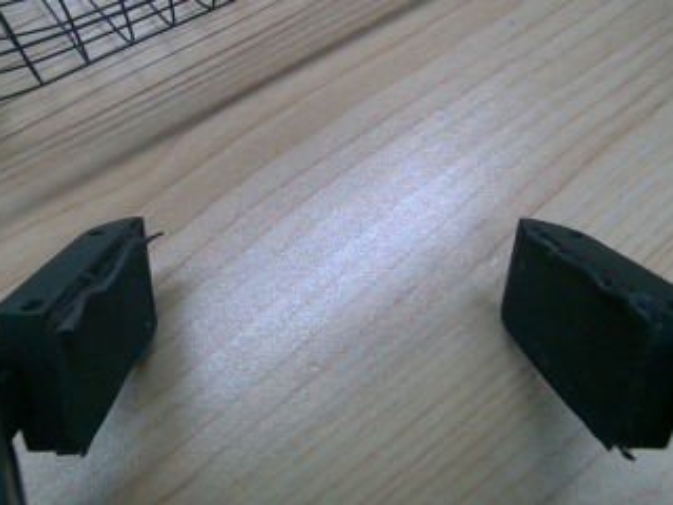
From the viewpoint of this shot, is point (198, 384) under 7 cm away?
Nope
